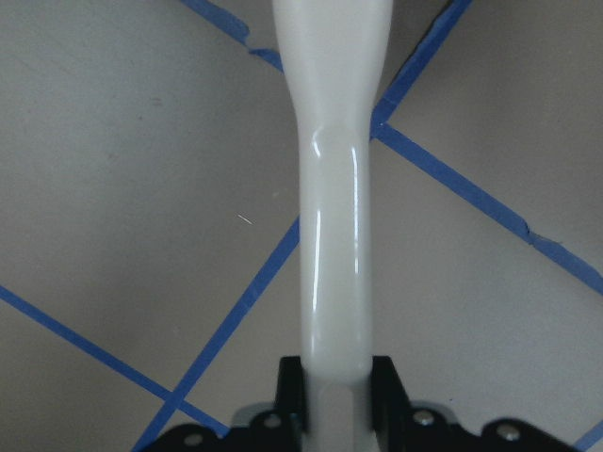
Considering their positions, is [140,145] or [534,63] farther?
[140,145]

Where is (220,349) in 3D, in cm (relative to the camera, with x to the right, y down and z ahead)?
(-5.9, 8.7, 29.9)

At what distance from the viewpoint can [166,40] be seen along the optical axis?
0.24 meters

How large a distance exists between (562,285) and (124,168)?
272 millimetres

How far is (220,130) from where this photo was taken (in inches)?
9.98

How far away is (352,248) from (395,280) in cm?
13.5

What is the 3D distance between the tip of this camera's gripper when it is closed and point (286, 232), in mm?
123

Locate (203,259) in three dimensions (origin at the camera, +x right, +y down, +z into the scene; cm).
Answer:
(-6.6, 2.3, 28.0)

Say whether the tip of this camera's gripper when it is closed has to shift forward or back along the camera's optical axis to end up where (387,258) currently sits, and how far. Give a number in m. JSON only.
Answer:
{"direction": "forward", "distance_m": 0.105}

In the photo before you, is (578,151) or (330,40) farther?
(578,151)

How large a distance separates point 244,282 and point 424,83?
0.16 m

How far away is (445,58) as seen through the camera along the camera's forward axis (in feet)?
0.75

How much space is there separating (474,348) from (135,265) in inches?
8.88

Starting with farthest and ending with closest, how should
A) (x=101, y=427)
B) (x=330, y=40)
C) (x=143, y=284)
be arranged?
(x=101, y=427), (x=143, y=284), (x=330, y=40)

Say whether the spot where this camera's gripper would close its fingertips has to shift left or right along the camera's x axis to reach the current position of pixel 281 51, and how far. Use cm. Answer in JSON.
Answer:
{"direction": "left", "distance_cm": 2.0}

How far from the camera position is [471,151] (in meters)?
0.24

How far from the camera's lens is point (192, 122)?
25.4 centimetres

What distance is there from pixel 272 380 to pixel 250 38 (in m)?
0.22

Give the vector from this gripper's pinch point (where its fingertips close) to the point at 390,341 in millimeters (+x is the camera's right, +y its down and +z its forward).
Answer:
(43, 16, 121)

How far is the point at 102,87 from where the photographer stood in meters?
0.26

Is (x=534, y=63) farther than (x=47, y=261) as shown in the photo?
No

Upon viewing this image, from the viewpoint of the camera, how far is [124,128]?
0.26 m

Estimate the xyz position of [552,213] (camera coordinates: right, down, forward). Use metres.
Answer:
(0.138, -0.006, 0.244)

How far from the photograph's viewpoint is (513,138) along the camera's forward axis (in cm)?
23.5

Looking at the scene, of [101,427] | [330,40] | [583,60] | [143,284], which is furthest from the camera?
[101,427]

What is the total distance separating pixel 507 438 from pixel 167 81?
9.25 inches

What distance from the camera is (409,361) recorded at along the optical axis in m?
0.28
